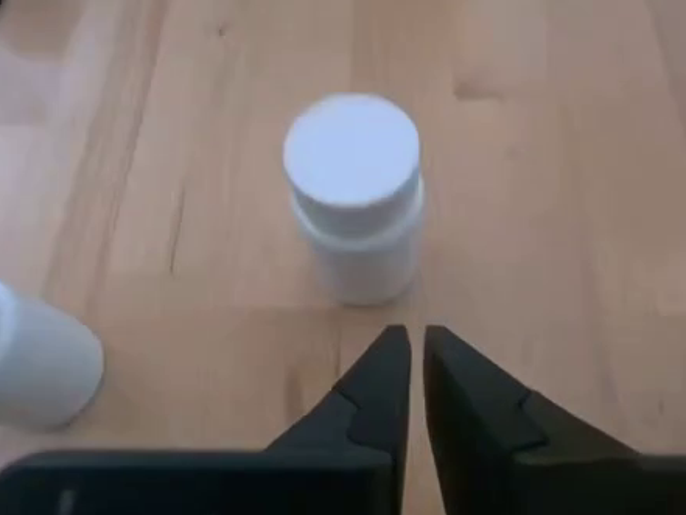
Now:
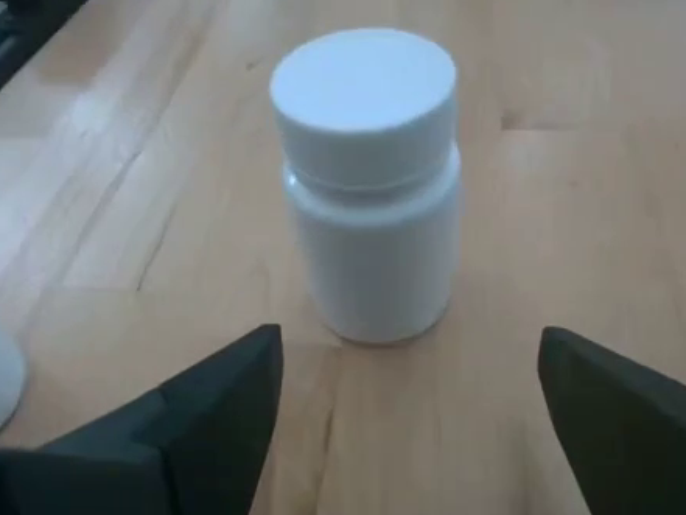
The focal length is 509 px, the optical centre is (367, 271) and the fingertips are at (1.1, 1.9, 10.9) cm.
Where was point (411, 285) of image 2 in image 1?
[389, 275]
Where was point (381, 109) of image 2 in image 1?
[366, 185]
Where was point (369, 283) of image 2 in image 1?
[360, 277]
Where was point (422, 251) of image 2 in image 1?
[395, 260]
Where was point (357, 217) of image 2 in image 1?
[350, 244]
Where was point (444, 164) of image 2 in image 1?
[410, 204]
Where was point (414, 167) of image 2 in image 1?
[389, 217]
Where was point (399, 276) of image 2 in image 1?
[381, 272]
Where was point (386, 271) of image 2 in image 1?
[372, 271]
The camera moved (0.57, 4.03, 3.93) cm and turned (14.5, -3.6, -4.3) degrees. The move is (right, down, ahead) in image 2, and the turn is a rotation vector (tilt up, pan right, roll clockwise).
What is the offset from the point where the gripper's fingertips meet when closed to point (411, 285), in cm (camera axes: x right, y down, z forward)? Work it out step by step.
Match in image 1: (389, 275)
Lens distortion: small
Corrected for the turn = (389, 275) rotated by (-14.5, 3.6, 4.3) degrees = (417, 410)
Shift in y = 410 − 285 = 125 px
Pixels from centre = 410 − 271 = 139 px
Depth = (focal length × move down − pixels from centre × move ahead) / shift = (509 × 4.03 − 139 × 3.93) / 125 = (2051.27 − 546.27) / 125 = 1505 / 125 = 12.0 cm
Right of the camera = (x − centre x) × depth / focal length = (411 − 367) × 12.0 / 509 = 1.0 cm
Down from the camera = (y − centre y) × depth / focal length = (285 − 271) × 12.0 / 509 = 0.3 cm
From the fingertips = (right, down, depth) − fingertips = (1.0, 0.3, 12.0) − (1.1, 1.9, 10.9) = (-0.1, -1.6, 1.1) cm
If I closed now, would that point be between the fingertips? no
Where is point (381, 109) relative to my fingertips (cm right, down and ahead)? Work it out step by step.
Match in image 1: (366, 185)
Lens distortion: small
Corrected for the turn = (366, 185) rotated by (-14.5, 3.6, 4.3) degrees = (400, 316)
Shift in y = 316 − 109 = 207 px
Pixels from centre = 316 − 271 = 45 px
Depth = (focal length × move down − pixels from centre × move ahead) / shift = (509 × 4.03 − 45 × 3.93) / 207 = (2051.27 − 176.85) / 207 = 1874.42 / 207 = 9.1 cm
Right of the camera = (x − centre x) × depth / focal length = (381 − 367) × 9.1 / 509 = 0.3 cm
Down from the camera = (y − centre y) × depth / focal length = (109 − 271) × 9.1 / 509 = -2.9 cm
From the fingertips = (right, down, depth) − fingertips = (0.3, -2.9, 9.1) − (1.1, 1.9, 10.9) = (-0.8, -4.8, -1.8) cm
If I closed now, would that point be between the fingertips? no
